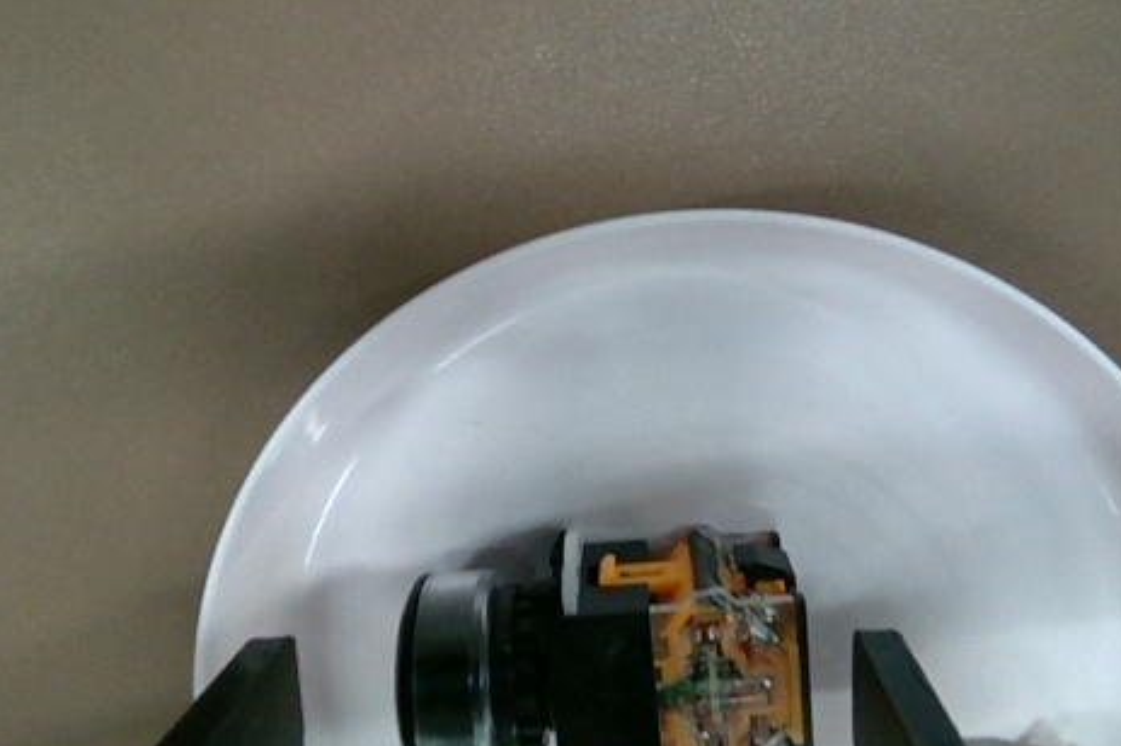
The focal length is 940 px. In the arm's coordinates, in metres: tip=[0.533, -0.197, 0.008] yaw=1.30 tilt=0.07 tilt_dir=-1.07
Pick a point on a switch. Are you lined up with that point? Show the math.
Switch: at (596, 681)
Spot straight below the gripper: (575, 650)
Offset right in the image ≈ 0.005 m
Offset up in the image ≈ 0.002 m
Image right, in the arm's axes = (cos(yaw), sin(yaw)) = (cos(1.30), sin(1.30)) = (0.267, 0.964)
Image up, in the arm's axes = (-sin(yaw), cos(yaw)) = (-0.964, 0.267)
Move = offset right * image right + offset up * image up = 0.005 * (0.267, 0.964) + 0.002 * (-0.964, 0.267) = (-0.001, 0.005) m
Goal = tip + move = (0.533, -0.197) + (-0.001, 0.005) = (0.532, -0.192) m
Distance to move = sqrt((-0.001)^2 + 0.005^2) = 0.005 m
Lined up (within 0.02 m)? 0.005 < 0.02, so yes
